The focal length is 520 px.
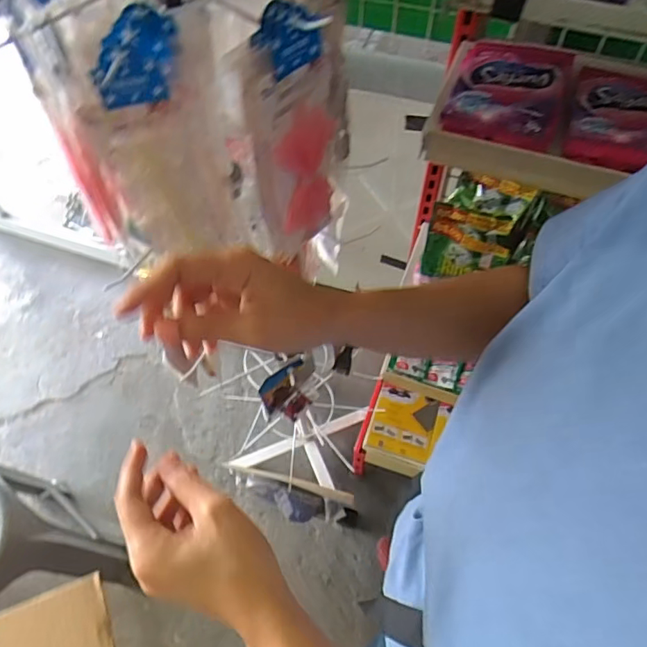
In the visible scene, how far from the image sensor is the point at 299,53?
390 mm

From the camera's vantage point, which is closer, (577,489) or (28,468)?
(577,489)

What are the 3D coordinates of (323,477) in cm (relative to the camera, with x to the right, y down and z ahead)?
(0.1, 40.5, 135.9)

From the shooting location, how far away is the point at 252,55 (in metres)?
0.37

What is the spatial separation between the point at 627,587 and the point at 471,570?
103 millimetres

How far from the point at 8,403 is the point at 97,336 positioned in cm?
32.5

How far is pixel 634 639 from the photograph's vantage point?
0.684ft

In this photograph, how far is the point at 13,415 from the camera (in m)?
1.57

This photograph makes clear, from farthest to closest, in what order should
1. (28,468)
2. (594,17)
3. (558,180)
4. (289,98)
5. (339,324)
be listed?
1. (28,468)
2. (558,180)
3. (594,17)
4. (289,98)
5. (339,324)

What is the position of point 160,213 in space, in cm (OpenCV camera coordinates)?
(-15.4, -10.4, 49.0)

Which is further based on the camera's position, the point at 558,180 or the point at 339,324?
the point at 558,180

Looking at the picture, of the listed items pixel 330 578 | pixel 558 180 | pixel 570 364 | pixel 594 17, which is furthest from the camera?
pixel 330 578

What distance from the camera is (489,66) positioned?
0.63m

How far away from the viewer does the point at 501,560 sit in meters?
0.29

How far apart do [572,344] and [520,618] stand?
151 millimetres

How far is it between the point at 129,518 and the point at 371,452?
968 mm

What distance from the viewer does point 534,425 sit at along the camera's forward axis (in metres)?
0.31

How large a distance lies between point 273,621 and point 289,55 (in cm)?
38.1

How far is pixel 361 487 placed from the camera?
1.46 m

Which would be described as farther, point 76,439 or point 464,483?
point 76,439

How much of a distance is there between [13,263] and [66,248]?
206mm

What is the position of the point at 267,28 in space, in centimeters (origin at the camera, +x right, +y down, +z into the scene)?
(-4.0, -21.2, 37.2)

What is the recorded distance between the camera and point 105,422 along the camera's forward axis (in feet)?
5.04
